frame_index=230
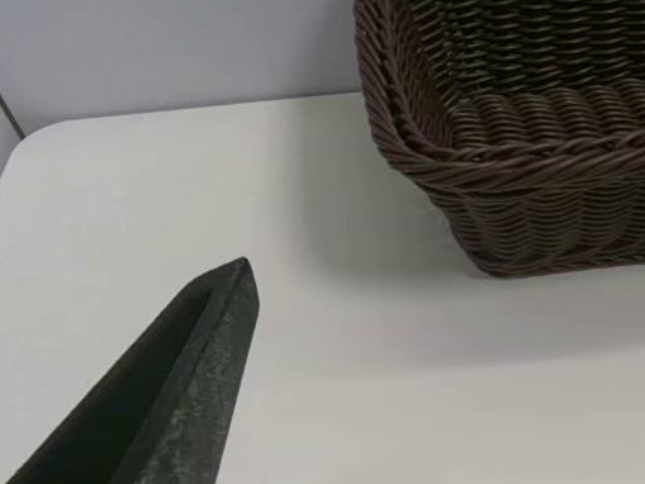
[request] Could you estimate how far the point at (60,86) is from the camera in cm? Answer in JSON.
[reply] {"result_cm": 51.9}
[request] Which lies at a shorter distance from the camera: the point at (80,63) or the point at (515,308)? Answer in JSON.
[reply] {"result": "point at (515,308)"}
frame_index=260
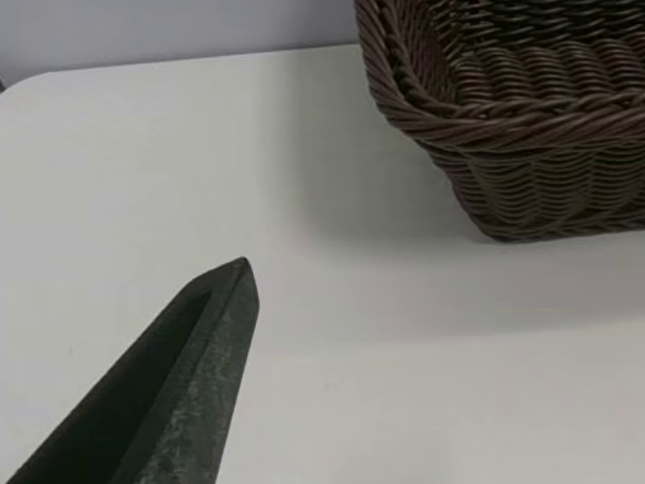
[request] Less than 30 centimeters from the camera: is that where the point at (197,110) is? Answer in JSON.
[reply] {"result": false}
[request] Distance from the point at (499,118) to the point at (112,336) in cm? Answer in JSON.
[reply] {"result_cm": 19.7}
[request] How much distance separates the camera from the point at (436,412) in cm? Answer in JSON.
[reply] {"result_cm": 31.4}
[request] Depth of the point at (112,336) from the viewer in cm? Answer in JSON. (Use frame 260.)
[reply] {"result_cm": 37.3}
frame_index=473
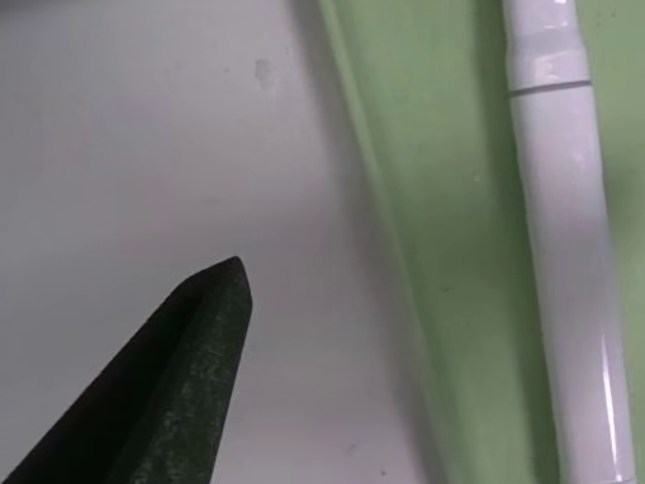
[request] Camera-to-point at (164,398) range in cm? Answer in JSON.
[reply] {"result_cm": 9.4}
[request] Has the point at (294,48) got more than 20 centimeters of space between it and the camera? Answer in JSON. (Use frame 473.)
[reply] {"result": false}
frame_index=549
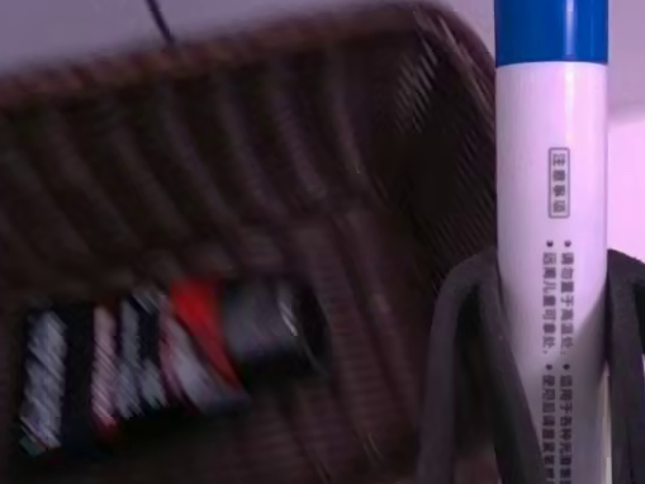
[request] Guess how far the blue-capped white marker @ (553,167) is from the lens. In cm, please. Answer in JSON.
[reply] {"result_cm": 10.6}
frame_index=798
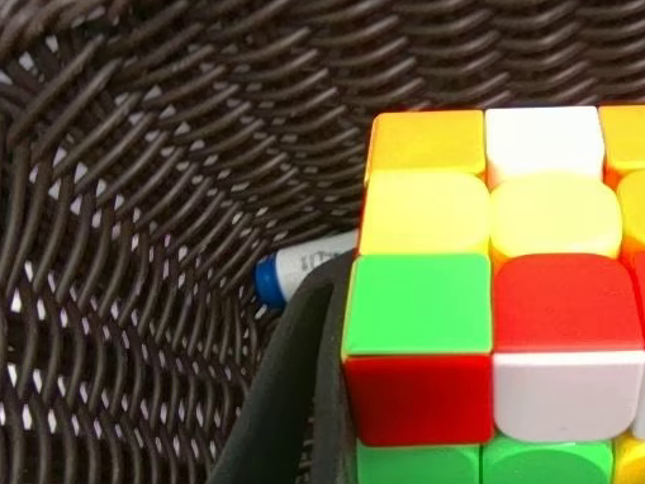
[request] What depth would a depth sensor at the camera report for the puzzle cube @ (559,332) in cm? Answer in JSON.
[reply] {"result_cm": 9.9}
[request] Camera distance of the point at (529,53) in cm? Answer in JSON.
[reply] {"result_cm": 18.6}
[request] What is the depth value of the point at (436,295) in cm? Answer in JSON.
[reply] {"result_cm": 10.6}
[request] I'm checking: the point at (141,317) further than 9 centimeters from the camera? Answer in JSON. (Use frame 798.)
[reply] {"result": true}
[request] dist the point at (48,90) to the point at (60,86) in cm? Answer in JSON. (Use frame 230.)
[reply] {"result_cm": 0.7}
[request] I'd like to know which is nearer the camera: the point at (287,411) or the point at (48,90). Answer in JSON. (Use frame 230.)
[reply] {"result": "point at (287,411)"}
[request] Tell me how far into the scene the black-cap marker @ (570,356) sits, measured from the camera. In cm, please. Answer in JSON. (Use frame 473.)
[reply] {"result_cm": 15.8}
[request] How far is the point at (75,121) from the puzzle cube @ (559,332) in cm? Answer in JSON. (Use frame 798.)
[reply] {"result_cm": 12.5}
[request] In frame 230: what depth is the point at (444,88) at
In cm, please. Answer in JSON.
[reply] {"result_cm": 45.4}
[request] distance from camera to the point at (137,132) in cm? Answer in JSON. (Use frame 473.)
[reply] {"result_cm": 17.9}
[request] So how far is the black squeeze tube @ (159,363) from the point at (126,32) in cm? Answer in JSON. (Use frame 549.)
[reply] {"result_cm": 12.3}
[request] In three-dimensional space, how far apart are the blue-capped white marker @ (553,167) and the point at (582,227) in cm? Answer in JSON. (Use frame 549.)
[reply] {"result_cm": 0.9}
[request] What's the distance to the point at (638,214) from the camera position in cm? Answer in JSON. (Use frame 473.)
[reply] {"result_cm": 16.6}
